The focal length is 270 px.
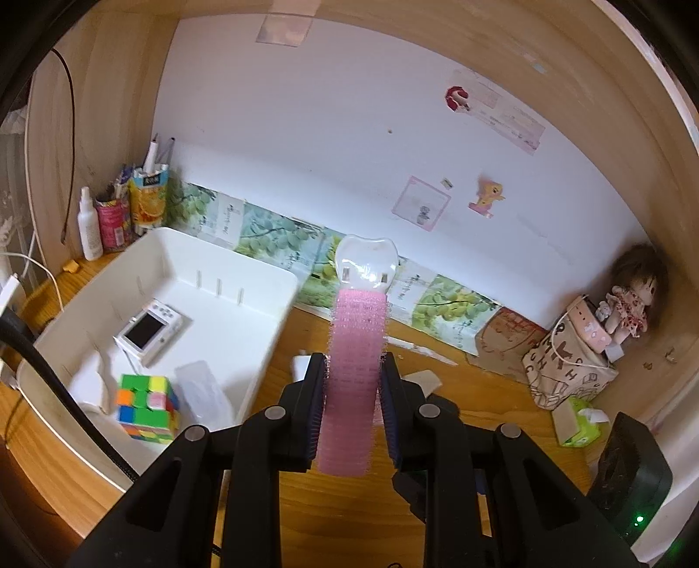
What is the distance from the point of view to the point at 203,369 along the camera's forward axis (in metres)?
0.205

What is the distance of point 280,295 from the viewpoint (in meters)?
0.364

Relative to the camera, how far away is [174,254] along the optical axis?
1.138 ft

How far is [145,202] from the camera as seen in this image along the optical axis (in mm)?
366

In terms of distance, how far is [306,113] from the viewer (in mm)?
341

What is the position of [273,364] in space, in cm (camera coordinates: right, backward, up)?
(-10.1, -33.4, -9.5)

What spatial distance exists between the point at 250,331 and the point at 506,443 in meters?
0.354

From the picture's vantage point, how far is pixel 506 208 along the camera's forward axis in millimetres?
373

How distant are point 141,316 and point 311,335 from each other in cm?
24.9

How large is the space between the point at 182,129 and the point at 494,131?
53.8 cm

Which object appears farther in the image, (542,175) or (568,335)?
(568,335)

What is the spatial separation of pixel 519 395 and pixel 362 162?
1.745ft

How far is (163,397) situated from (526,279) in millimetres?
579

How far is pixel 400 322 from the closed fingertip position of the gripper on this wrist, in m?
0.373

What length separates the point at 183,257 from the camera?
1.144ft

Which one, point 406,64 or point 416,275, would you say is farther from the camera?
point 416,275

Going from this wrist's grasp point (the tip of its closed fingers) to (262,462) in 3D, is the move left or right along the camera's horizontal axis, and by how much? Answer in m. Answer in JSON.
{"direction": "left", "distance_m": 0.021}

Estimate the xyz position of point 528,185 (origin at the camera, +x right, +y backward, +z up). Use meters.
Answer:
(0.290, -0.341, 0.174)

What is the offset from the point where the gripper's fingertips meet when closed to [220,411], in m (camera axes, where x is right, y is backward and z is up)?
(-0.106, -0.056, -0.063)

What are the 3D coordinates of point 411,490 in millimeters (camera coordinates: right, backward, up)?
(36, -124, -116)

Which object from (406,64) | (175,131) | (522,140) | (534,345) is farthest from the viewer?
(534,345)

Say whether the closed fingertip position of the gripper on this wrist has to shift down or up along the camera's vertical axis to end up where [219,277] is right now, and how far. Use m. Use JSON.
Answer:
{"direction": "up", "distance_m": 0.056}

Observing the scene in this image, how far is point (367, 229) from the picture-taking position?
1.442 feet

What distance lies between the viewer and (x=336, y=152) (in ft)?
1.222

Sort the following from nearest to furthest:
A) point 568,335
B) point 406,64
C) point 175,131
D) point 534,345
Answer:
point 406,64 < point 175,131 < point 568,335 < point 534,345

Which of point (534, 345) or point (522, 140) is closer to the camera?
point (522, 140)
